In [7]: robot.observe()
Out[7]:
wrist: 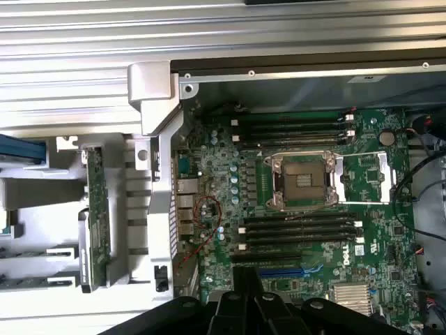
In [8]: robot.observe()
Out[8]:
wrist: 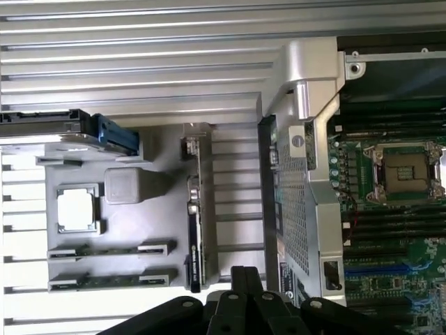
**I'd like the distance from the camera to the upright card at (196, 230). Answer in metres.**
0.278

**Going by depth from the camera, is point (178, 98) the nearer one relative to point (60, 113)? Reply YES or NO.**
NO

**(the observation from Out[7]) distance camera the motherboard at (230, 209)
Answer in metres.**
0.360

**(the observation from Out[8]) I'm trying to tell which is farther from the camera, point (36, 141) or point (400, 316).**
point (400, 316)

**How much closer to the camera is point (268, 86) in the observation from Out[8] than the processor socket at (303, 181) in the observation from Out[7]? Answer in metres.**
0.100

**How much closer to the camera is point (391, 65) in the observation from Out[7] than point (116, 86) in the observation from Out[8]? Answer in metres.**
0.154

